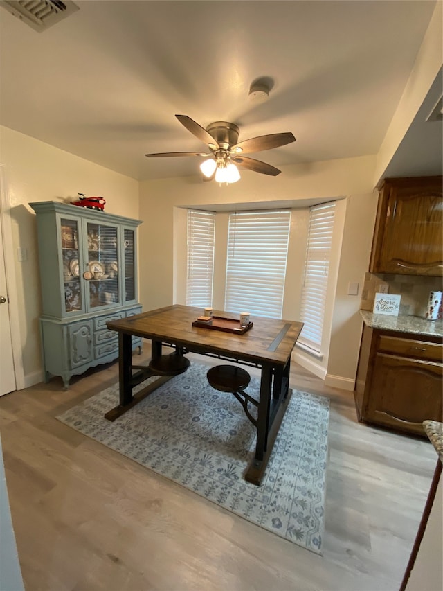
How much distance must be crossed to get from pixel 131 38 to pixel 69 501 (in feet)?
8.30

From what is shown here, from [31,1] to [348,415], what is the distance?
11.0 feet

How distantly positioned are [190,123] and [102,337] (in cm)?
231

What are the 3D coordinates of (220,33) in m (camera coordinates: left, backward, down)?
(0.01, -1.18, -1.27)

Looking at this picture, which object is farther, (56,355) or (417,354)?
(56,355)

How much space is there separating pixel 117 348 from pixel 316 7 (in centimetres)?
316

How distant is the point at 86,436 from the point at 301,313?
106 inches

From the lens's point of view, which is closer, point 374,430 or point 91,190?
point 374,430

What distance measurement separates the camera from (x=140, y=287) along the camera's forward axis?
3809 mm

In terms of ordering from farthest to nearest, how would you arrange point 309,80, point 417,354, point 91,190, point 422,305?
point 91,190, point 422,305, point 417,354, point 309,80

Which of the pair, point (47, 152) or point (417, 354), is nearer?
point (417, 354)

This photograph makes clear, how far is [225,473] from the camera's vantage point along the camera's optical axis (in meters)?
1.60

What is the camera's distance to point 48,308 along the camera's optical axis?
248cm

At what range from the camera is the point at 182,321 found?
2205mm

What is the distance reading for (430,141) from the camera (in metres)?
1.46

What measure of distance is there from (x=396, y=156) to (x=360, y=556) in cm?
238

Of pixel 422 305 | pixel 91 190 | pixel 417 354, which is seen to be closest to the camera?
pixel 417 354

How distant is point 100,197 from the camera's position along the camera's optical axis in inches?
116

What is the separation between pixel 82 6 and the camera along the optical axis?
1079 mm

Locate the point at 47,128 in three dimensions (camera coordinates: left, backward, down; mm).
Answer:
(1538, -2137, -1473)

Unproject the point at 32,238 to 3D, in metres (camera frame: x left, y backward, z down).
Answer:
(1.89, -2.42, -0.57)

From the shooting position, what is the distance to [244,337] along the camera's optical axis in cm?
189

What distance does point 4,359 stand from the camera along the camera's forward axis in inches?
91.0
